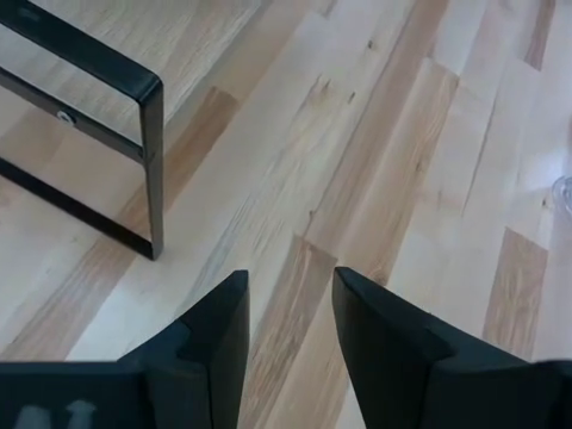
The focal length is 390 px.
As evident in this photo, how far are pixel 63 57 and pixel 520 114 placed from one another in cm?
46.8

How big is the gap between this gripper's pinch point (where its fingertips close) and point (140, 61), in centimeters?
10.7

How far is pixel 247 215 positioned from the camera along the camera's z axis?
0.989 ft

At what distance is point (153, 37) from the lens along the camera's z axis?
0.155 m

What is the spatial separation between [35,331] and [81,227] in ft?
0.241

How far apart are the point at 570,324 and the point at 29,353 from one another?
42.4cm

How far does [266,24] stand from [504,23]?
1.046 feet

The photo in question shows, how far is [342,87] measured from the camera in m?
0.383

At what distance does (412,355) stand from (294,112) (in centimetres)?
31.2

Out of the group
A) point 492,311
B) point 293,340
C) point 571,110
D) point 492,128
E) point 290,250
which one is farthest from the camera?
point 571,110

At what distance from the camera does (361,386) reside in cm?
8.6

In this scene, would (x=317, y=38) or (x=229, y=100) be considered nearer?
(x=229, y=100)

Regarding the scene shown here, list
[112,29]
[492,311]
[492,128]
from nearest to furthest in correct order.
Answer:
[112,29] < [492,311] < [492,128]

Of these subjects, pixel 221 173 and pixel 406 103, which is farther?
pixel 406 103

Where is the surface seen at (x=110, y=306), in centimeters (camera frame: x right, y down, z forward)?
(-11.7, 6.1, 24.6)

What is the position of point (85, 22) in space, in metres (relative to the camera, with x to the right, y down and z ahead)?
(-0.081, -0.077, 0.149)

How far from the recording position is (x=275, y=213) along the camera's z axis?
309 mm

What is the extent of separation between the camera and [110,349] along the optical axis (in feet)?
0.775

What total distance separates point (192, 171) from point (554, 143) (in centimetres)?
39.2

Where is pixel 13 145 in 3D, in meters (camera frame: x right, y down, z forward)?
(-0.199, -0.050, 0.265)

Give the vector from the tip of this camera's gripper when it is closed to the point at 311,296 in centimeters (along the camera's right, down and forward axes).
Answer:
(1.8, 4.1, 18.3)

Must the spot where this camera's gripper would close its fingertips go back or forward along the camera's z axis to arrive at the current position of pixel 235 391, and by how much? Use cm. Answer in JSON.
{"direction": "back", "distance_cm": 3.1}

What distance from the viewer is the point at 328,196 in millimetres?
331

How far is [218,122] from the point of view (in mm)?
326

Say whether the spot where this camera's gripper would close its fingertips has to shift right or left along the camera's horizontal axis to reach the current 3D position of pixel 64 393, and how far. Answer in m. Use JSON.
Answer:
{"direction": "left", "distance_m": 0.021}

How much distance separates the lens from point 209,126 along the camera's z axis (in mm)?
322

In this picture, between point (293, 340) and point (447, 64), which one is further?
point (447, 64)
